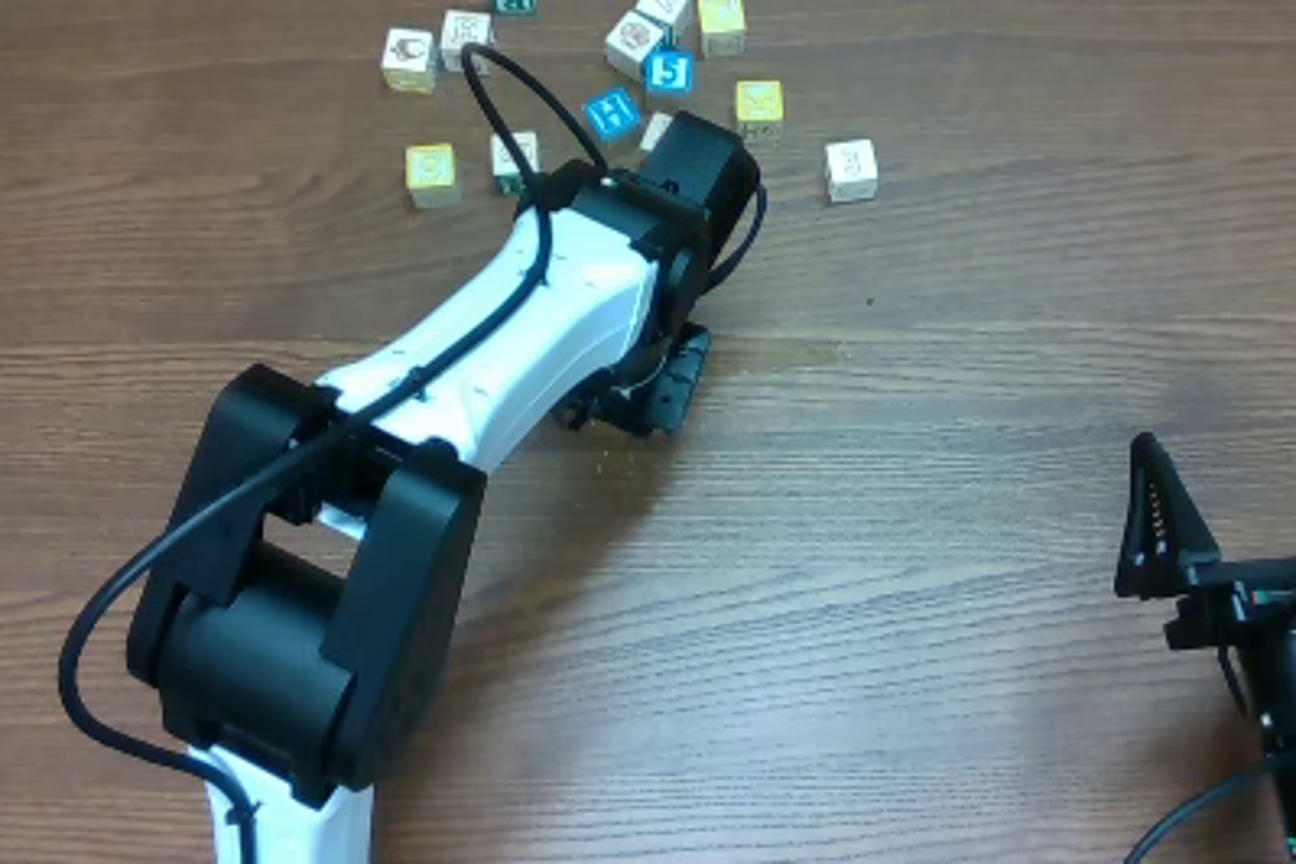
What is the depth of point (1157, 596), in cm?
70.4
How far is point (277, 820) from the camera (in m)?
0.545
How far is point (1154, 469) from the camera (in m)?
0.720
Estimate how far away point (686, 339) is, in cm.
83.8
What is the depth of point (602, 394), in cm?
81.1
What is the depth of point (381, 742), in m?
0.504
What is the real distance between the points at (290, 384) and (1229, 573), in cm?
42.6
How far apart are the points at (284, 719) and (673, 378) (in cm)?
37.7
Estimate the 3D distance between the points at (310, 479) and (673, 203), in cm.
22.0
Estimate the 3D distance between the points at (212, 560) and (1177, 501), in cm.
43.7
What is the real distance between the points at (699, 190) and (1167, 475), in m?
0.264
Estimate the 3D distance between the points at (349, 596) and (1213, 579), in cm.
40.5
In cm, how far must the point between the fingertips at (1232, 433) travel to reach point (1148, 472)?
5.3
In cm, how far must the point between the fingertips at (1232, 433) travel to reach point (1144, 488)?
5.8
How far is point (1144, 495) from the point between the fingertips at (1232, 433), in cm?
6.0
